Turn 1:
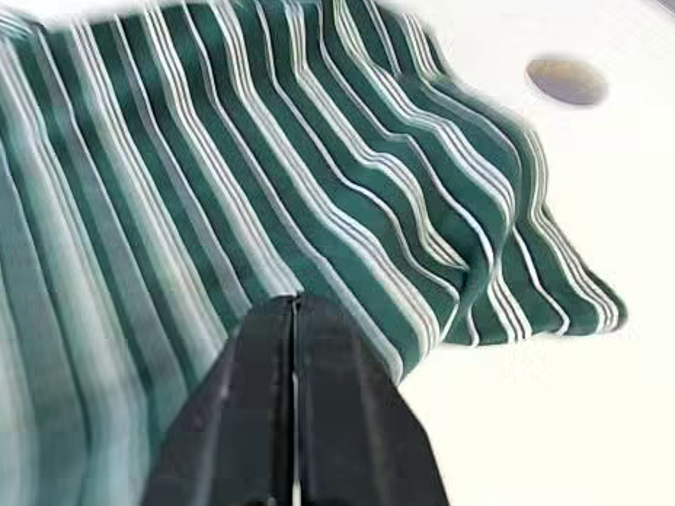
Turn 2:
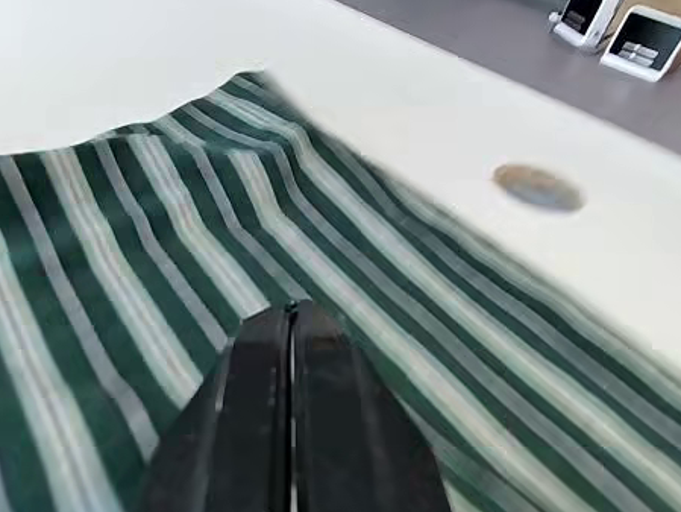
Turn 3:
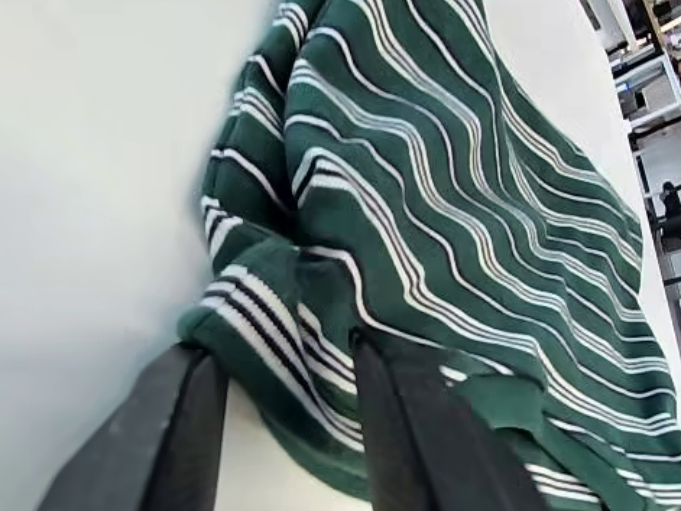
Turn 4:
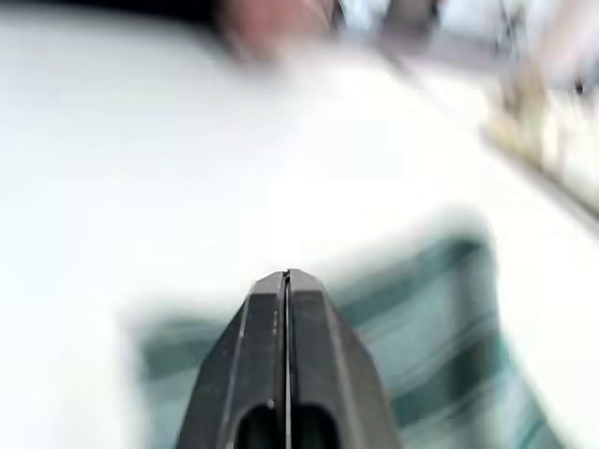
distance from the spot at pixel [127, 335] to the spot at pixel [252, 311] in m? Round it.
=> 0.08 m
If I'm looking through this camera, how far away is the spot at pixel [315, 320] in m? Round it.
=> 0.07 m
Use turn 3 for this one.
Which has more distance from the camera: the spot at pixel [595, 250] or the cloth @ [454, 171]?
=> the spot at pixel [595, 250]
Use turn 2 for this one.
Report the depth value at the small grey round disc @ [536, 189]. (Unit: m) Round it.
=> 0.29 m
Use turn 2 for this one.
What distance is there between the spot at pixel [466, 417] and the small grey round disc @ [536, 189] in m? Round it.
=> 0.17 m
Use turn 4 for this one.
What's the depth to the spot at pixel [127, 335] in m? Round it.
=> 0.12 m
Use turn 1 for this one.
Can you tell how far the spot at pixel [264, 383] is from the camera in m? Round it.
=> 0.07 m
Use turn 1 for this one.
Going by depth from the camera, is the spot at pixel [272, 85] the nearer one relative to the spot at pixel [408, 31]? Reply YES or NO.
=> YES
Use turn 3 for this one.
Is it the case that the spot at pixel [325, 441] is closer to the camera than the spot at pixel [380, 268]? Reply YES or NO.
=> YES
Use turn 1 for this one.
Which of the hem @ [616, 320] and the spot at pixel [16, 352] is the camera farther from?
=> the hem @ [616, 320]
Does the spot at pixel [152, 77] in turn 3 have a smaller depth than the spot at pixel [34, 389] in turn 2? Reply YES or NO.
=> YES
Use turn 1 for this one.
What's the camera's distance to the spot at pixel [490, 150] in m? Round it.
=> 0.24 m
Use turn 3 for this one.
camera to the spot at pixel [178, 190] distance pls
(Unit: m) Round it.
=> 0.11 m
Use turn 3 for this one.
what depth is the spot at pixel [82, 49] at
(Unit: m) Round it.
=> 0.10 m
